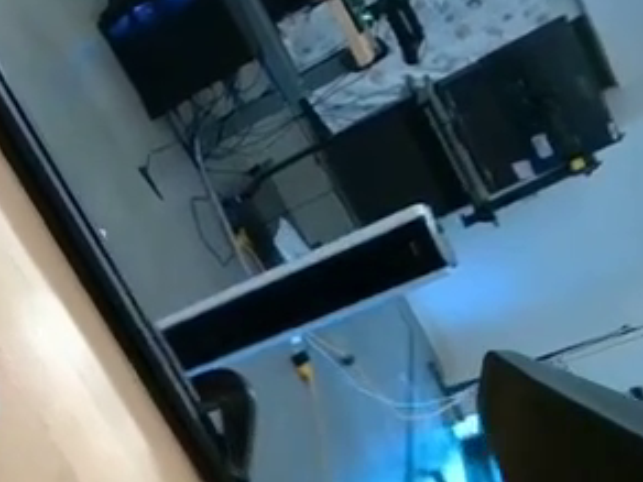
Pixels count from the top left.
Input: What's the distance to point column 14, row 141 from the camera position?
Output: The depth is 40.7 cm.
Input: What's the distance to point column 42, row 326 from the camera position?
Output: The depth is 37.3 cm.
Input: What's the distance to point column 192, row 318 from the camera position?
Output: The depth is 171.3 cm.
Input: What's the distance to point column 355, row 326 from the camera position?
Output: The depth is 422.2 cm.
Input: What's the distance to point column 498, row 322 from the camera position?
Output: The depth is 452.6 cm.
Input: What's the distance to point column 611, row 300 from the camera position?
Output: The depth is 434.5 cm.
